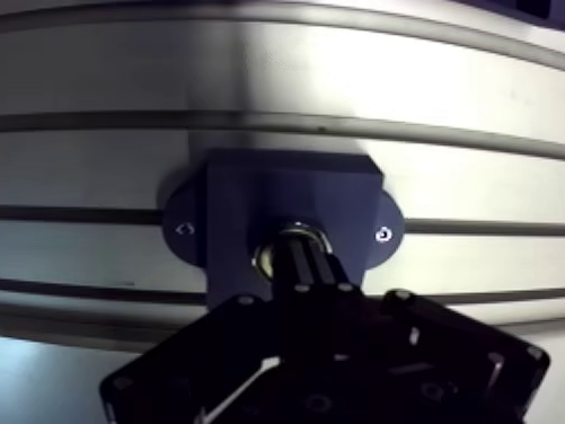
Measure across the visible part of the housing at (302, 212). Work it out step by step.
Real size ≈ 11.1 cm
Edge pixels: (164, 237), (392, 197)
Size in the image = √((392 − 164)² + (237 − 197)²) = 231 px
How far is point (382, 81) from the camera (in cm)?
17.8
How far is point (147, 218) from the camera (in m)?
0.216
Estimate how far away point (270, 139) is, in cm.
19.2
